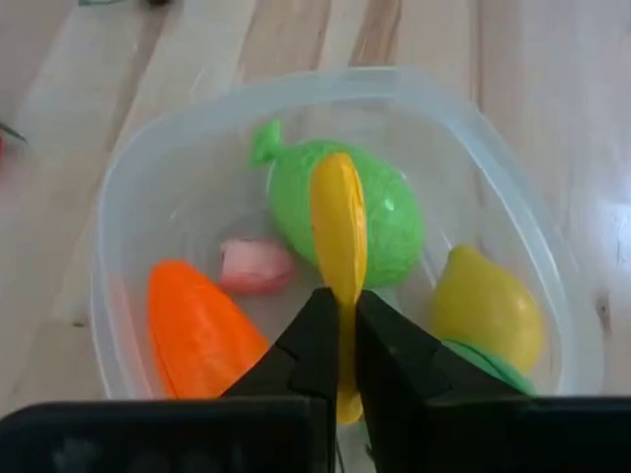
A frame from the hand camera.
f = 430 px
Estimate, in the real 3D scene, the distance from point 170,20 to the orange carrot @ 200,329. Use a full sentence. The actual distance between point 170,20 and the orange carrot @ 200,329 is close to 0.180 meters.
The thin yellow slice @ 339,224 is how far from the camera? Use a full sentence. Along the camera's viewing axis, the thin yellow slice @ 339,224 is 0.103 meters out.
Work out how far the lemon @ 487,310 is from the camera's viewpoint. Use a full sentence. The lemon @ 487,310 is at a depth of 0.164 meters.
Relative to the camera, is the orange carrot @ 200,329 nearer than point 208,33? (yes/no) yes
